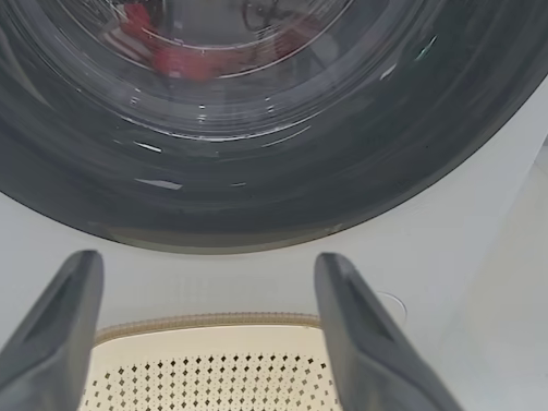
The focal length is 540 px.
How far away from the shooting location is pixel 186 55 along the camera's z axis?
0.427m

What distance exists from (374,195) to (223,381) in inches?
9.14

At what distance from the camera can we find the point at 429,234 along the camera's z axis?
49.1 centimetres

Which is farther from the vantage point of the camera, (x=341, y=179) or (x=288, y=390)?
(x=288, y=390)

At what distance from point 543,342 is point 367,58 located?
50.2 cm

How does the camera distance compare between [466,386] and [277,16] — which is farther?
[466,386]

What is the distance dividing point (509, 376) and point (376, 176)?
1.310ft

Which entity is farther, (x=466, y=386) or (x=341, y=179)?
(x=466, y=386)

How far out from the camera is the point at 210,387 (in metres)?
0.497

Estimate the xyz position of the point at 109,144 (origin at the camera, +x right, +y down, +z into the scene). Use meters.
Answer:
(-0.115, -0.042, 0.361)

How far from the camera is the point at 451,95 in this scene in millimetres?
358

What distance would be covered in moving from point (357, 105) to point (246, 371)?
0.869 feet

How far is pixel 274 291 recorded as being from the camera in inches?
19.97

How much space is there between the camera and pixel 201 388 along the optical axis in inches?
19.42

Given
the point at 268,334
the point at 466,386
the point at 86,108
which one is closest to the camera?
the point at 86,108

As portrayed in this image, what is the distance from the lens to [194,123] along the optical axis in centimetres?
39.8

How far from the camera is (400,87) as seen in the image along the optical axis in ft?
1.211

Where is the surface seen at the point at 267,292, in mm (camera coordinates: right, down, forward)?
(-7, 84, 508)

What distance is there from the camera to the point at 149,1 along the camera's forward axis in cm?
40.6

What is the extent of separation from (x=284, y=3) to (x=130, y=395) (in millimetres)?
358

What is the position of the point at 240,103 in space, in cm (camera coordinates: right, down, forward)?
(-2.6, -7.7, 40.0)

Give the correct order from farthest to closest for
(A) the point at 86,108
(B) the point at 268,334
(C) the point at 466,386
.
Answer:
(C) the point at 466,386 > (B) the point at 268,334 > (A) the point at 86,108
